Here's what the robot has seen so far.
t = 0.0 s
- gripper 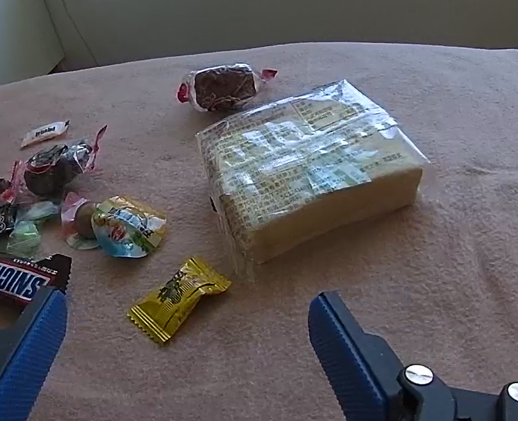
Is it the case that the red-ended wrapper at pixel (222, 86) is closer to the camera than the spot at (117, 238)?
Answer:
No
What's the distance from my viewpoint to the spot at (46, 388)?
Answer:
Roughly 15.2 cm
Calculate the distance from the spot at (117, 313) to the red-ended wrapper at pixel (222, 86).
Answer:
Roughly 18.2 cm
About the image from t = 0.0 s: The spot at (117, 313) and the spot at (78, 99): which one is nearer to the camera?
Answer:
The spot at (117, 313)
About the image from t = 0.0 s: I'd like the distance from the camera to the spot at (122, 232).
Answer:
Roughly 20.0 cm
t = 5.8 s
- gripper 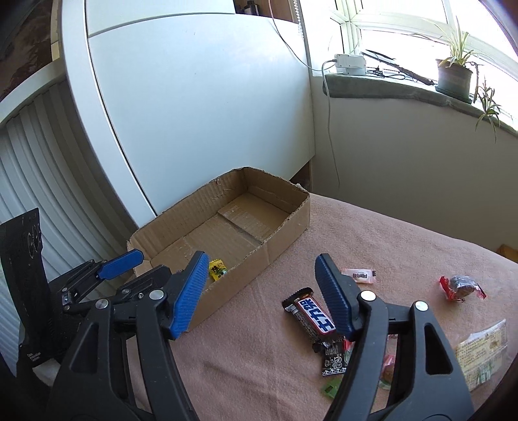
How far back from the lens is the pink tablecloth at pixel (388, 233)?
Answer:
Roughly 27.0 cm
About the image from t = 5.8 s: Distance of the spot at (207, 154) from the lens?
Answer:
Roughly 37.2 cm
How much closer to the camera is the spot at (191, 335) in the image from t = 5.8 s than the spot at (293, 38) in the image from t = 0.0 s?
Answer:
51.1 cm
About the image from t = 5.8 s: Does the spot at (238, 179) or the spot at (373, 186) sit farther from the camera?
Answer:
The spot at (373, 186)
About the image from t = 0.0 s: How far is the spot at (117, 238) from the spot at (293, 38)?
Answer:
Roughly 64.1 cm
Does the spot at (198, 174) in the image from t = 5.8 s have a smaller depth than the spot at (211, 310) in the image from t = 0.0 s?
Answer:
No
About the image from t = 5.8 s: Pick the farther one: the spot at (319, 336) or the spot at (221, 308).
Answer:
The spot at (221, 308)
